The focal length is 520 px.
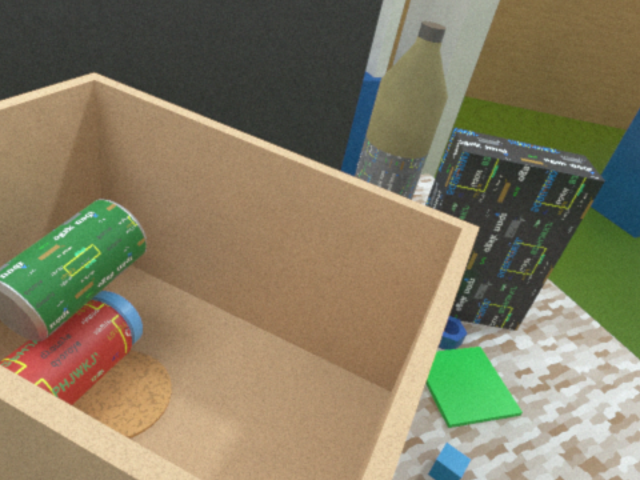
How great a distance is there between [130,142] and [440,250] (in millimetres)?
326

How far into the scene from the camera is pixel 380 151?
667 mm

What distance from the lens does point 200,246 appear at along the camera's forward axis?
1.842 ft

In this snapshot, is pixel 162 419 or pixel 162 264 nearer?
pixel 162 419

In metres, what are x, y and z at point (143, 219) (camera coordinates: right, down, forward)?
(-0.193, -0.023, 0.578)

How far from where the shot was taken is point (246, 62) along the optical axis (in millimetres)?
994

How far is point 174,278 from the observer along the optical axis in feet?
1.988

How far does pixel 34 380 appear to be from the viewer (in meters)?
0.414

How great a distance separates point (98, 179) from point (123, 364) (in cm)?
20.2

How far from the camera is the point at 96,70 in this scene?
2.895 ft

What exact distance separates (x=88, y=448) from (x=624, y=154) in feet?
9.381

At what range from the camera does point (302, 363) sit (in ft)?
1.836

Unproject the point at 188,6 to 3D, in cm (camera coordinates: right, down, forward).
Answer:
(-22.3, -40.0, 88.3)

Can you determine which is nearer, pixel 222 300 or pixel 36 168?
pixel 36 168

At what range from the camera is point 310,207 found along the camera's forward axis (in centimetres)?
47.6

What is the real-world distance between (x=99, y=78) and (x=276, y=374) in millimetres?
344

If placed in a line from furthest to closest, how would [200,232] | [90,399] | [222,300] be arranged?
[222,300] > [200,232] > [90,399]
